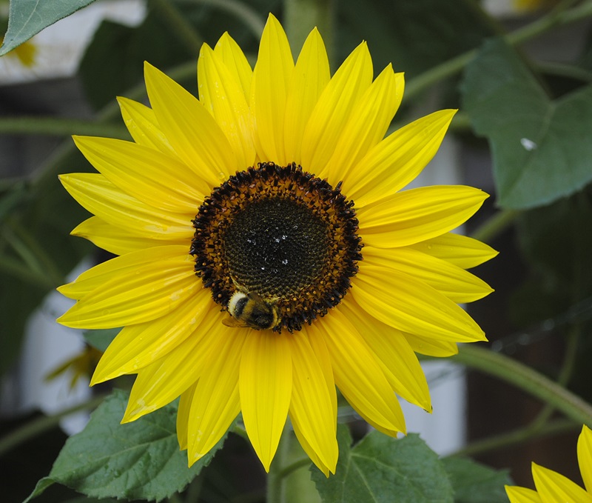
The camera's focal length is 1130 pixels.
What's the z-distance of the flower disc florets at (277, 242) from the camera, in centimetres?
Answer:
Roughly 32.6 centimetres.
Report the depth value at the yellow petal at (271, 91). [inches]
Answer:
Roughly 11.9 inches.
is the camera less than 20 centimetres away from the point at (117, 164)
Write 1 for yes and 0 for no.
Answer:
0
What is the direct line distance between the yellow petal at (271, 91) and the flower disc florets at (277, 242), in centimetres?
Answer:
Roughly 4.7 centimetres.
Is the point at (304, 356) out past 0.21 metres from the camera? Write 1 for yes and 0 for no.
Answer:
1
